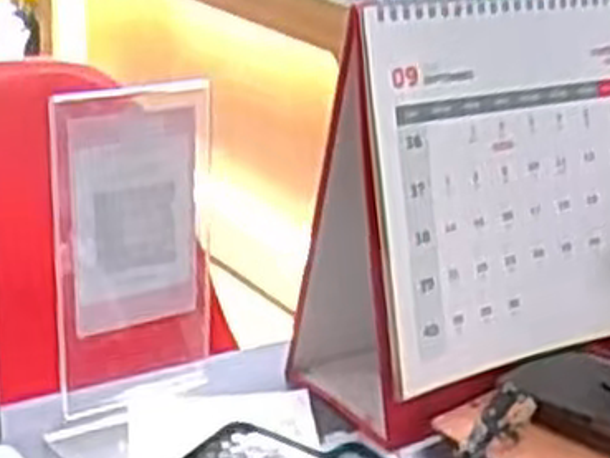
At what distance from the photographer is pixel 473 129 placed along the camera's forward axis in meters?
0.649

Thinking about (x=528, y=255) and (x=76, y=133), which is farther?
(x=528, y=255)

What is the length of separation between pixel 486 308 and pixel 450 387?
4.9 centimetres

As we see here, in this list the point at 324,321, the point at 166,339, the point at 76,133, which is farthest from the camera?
the point at 324,321

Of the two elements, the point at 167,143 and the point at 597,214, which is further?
the point at 597,214

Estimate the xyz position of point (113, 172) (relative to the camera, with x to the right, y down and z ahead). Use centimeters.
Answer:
(-8.9, -2.6, 58.2)

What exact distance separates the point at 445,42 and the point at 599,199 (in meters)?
0.143

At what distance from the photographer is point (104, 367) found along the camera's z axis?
620 millimetres

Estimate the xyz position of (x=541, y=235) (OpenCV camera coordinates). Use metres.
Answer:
(0.134, 0.004, 0.683)

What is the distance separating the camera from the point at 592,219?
0.699 m

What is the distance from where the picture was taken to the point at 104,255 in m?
0.594

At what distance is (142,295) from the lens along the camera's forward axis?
0.614 metres

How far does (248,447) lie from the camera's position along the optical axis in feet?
1.933

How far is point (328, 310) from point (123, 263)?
0.477 ft

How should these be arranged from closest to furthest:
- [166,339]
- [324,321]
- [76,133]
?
[76,133] → [166,339] → [324,321]

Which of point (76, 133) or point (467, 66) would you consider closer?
point (76, 133)

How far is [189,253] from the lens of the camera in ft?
2.052

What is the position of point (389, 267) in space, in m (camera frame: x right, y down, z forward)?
(0.043, 0.019, 0.621)

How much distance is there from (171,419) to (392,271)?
14.4 centimetres

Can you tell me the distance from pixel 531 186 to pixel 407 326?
11.7cm

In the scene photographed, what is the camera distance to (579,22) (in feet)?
2.255

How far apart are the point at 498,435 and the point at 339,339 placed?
0.118m

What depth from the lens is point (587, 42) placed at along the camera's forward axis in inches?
27.26
